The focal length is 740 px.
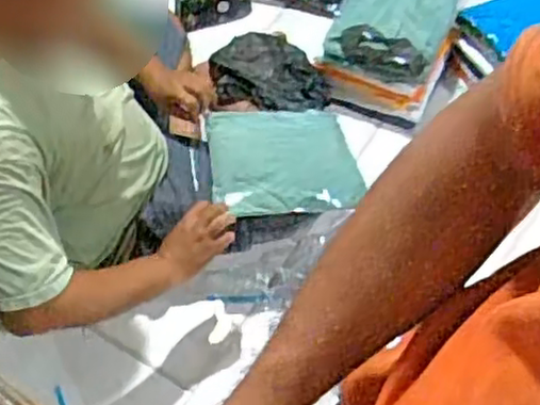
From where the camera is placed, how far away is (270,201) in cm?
141.9

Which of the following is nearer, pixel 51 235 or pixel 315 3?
pixel 51 235

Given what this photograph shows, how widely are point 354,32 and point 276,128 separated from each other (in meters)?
0.364

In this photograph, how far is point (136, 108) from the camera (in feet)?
4.745

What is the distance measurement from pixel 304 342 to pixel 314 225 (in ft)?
3.718

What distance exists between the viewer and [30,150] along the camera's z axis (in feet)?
3.569

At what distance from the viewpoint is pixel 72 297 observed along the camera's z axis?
113.9cm

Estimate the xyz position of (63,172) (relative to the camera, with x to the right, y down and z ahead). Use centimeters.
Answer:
(-33.6, -4.9, 120.8)

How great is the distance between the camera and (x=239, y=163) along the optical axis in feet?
4.690

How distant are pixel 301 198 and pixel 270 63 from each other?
44.6 centimetres

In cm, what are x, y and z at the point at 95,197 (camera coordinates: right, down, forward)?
(-30.9, -0.8, 131.3)

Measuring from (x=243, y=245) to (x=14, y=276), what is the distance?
1.724ft

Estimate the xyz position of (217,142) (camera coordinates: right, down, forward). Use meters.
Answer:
(-0.101, -0.117, 1.445)

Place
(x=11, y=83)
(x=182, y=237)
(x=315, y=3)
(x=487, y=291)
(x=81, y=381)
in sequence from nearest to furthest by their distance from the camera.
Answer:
(x=487, y=291), (x=11, y=83), (x=182, y=237), (x=81, y=381), (x=315, y=3)

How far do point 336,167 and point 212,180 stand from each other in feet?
0.827

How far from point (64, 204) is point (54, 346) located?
33.1 centimetres

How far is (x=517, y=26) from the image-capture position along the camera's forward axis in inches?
71.75

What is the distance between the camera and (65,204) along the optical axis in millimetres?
1245

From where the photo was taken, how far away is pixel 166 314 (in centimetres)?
152.8

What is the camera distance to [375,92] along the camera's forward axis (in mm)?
1747

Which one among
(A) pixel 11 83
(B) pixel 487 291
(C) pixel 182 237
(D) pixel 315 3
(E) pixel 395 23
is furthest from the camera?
(D) pixel 315 3

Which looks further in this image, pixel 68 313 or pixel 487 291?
pixel 68 313
